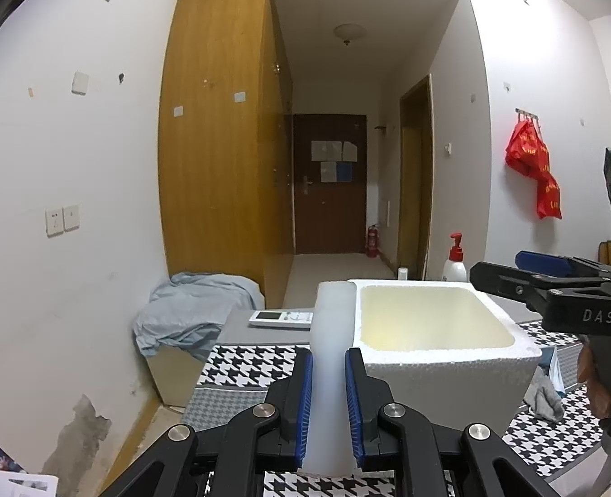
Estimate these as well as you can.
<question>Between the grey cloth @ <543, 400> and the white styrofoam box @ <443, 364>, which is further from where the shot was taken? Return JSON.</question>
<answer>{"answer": "grey cloth"}</answer>
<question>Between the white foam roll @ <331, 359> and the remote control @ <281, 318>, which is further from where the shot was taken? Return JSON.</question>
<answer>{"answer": "remote control"}</answer>
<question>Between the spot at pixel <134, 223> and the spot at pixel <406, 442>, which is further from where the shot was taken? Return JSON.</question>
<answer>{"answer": "spot at pixel <134, 223>"}</answer>
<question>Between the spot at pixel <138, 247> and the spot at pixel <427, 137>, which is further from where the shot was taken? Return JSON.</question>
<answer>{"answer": "spot at pixel <427, 137>"}</answer>
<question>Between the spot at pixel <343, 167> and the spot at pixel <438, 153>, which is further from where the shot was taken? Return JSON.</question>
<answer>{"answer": "spot at pixel <343, 167>"}</answer>
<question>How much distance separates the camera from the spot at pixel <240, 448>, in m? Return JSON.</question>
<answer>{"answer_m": 0.053}</answer>
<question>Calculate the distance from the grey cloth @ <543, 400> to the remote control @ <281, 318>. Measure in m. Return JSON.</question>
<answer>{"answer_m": 0.506}</answer>
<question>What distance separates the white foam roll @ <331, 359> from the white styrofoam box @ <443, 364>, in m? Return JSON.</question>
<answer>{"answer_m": 0.107}</answer>
